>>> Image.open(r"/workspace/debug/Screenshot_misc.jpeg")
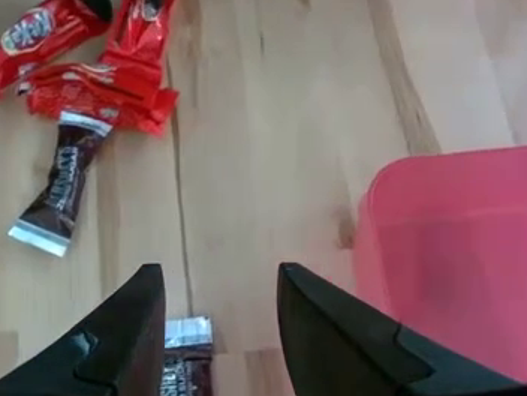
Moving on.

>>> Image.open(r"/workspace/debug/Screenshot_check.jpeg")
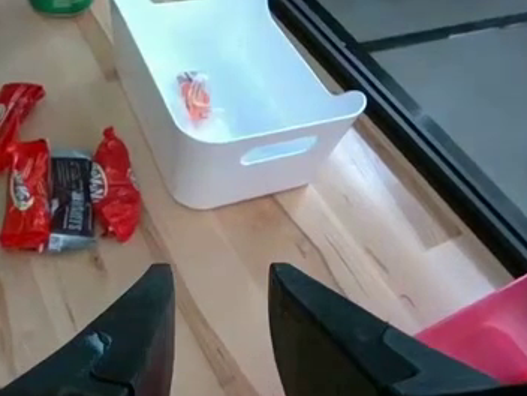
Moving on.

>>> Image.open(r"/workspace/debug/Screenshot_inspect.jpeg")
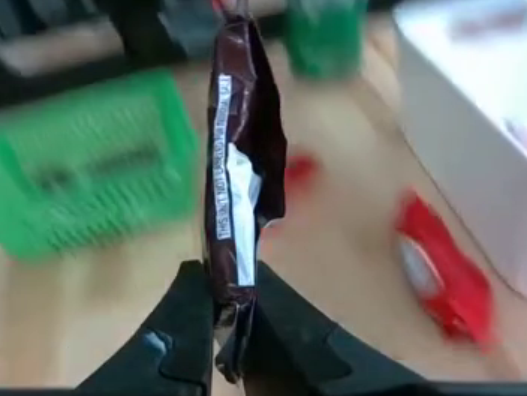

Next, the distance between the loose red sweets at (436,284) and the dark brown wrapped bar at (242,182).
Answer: 0.186 m
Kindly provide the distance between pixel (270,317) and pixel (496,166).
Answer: 0.198 m
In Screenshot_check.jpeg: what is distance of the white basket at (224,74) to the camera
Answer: 0.447 m
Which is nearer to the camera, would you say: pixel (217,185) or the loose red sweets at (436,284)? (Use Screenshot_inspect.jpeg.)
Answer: pixel (217,185)
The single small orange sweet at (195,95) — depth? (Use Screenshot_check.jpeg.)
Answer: 0.396 m
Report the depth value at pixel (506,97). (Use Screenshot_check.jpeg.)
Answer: 2.072 m
